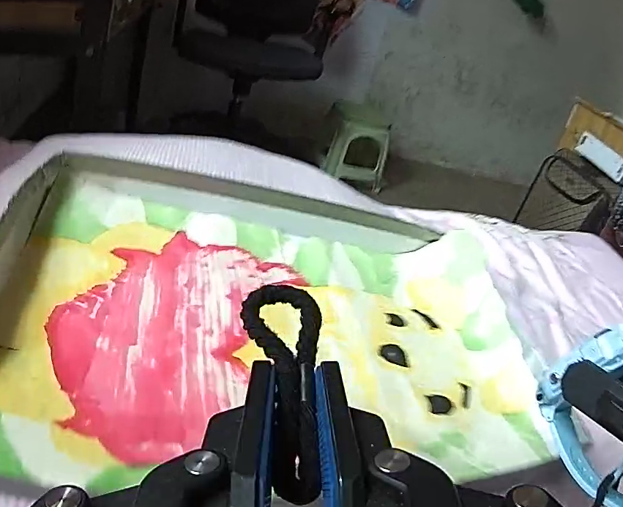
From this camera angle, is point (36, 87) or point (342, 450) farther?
point (36, 87)

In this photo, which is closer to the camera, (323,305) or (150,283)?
(150,283)

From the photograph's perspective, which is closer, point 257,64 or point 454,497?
point 454,497

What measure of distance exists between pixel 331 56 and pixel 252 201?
6.070 feet

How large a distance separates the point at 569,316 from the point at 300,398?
0.51 meters

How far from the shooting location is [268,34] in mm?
1637

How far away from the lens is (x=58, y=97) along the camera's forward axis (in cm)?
155.9

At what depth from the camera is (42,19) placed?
67.9 cm

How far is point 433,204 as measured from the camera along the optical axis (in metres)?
2.04

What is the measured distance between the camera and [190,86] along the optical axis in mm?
1897

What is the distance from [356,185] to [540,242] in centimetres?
128.0

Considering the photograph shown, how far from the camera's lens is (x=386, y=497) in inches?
2.75

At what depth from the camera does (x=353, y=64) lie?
2.03 metres

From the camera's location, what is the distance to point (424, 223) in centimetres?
65.0

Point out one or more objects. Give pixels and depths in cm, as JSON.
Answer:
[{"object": "shallow grey box lid", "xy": [228, 193], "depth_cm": 35.3}]

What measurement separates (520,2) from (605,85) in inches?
36.97

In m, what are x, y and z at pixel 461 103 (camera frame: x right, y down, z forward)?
(0.820, -0.814, 2.271)

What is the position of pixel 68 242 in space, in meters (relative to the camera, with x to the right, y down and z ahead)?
(-0.156, -0.007, 0.261)
